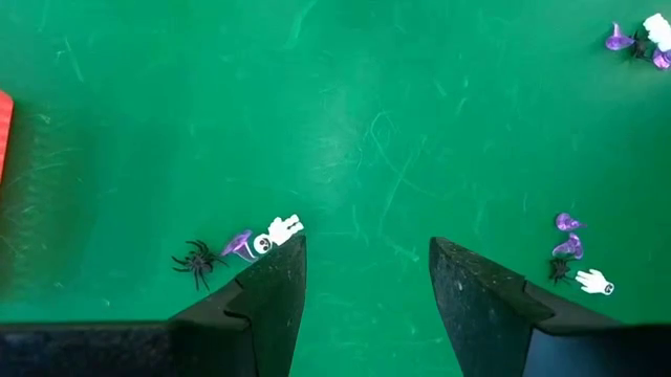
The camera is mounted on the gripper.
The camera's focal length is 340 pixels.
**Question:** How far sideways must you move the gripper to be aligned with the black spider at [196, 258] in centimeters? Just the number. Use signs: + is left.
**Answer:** +10.4

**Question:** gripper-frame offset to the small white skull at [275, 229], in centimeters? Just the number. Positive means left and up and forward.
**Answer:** +5.3, -4.8, +11.1

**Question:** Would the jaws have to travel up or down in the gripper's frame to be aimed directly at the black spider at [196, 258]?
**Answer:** down

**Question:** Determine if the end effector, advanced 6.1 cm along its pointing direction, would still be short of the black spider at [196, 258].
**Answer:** Yes

